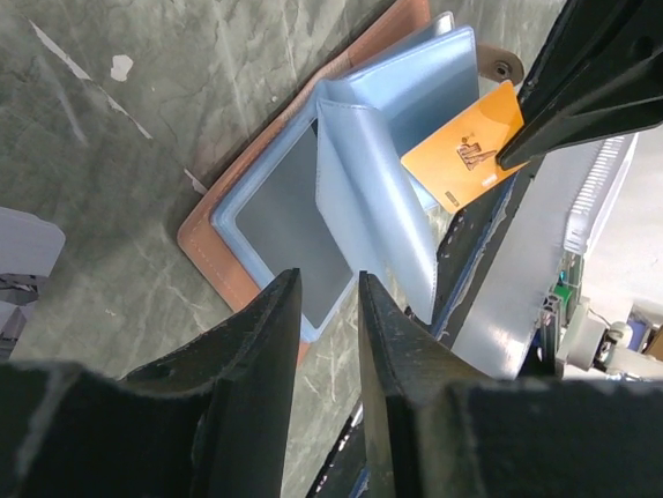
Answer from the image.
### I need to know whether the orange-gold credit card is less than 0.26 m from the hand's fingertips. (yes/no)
Yes.

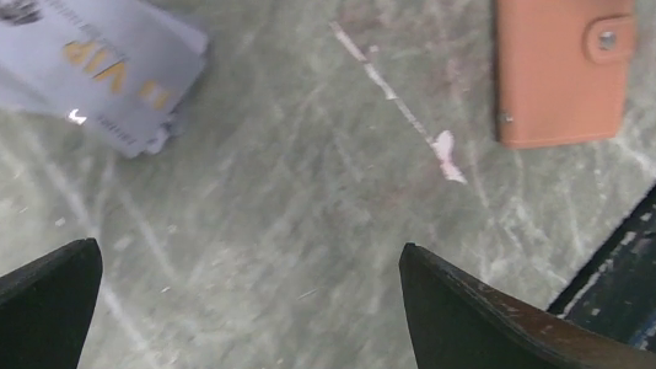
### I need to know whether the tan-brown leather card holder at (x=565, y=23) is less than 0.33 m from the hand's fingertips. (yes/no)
Yes.

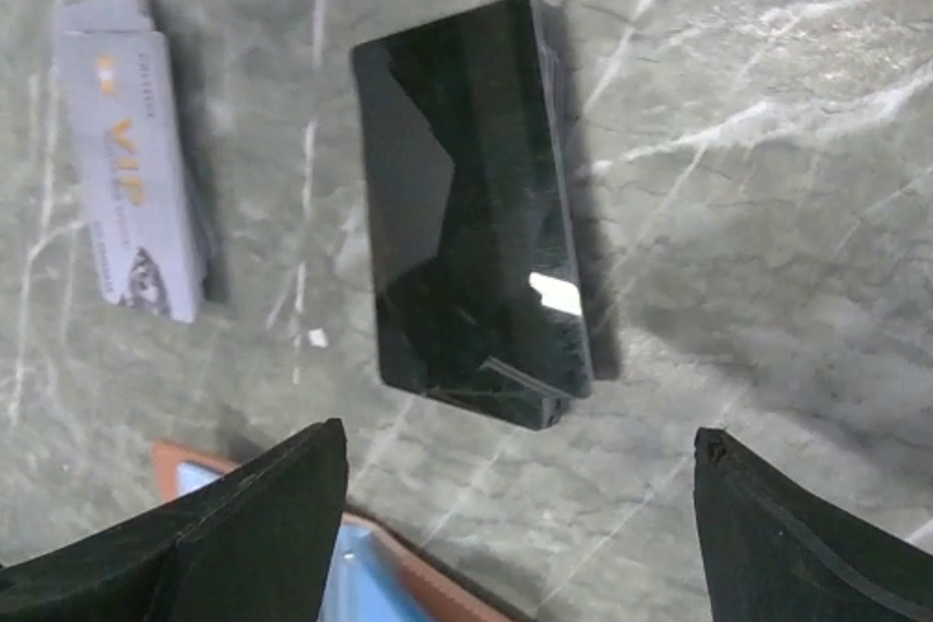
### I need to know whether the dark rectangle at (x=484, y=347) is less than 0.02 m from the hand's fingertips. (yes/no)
No.

